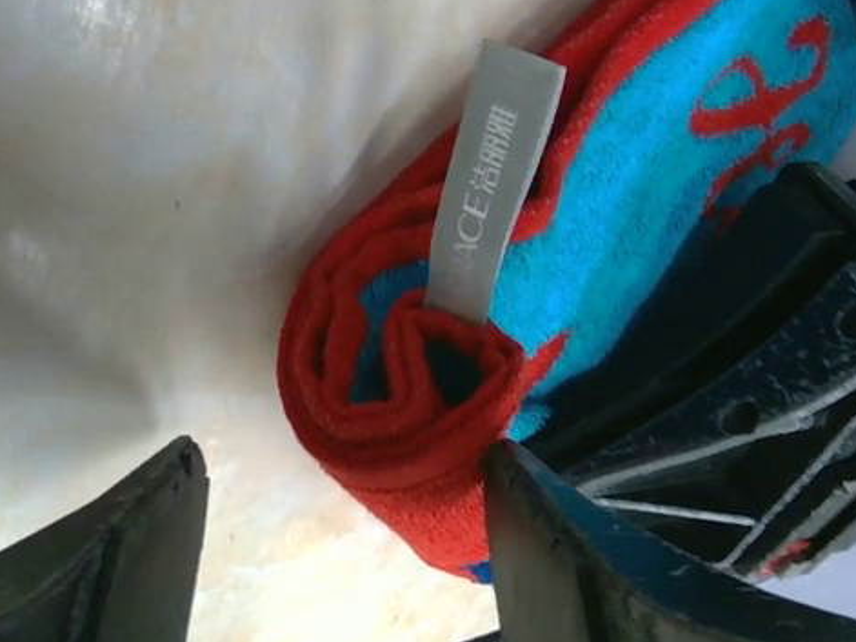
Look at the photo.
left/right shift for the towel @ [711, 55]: right: 7.9 cm
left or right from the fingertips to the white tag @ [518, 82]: right
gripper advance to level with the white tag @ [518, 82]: 3.0 cm
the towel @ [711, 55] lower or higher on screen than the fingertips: higher
